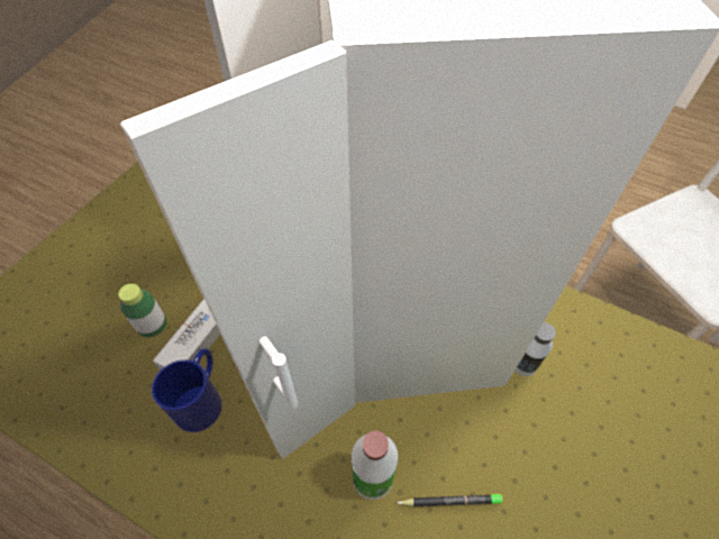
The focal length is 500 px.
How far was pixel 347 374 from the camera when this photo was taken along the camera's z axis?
65.6 centimetres

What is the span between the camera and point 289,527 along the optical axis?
67.4 cm

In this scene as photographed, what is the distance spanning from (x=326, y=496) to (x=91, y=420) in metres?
0.370

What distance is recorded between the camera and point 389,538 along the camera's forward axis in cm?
66.5

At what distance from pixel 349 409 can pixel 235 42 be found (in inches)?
20.61

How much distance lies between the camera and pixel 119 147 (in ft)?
8.114

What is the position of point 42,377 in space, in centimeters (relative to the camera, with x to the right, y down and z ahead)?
(-49.4, 17.0, 80.1)

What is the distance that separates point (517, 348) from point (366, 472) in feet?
0.850

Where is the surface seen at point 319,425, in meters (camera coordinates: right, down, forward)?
(-0.056, 0.224, 0.724)

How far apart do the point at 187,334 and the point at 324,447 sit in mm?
281

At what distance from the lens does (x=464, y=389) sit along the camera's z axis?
0.779 meters

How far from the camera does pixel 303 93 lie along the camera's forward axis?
296mm

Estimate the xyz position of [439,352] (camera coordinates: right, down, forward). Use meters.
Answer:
(0.107, 0.109, 0.658)

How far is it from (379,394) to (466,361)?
0.490 ft

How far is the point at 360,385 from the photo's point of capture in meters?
0.720

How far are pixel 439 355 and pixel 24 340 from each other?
2.219ft

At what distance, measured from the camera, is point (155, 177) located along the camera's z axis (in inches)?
10.76

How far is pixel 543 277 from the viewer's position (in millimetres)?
534
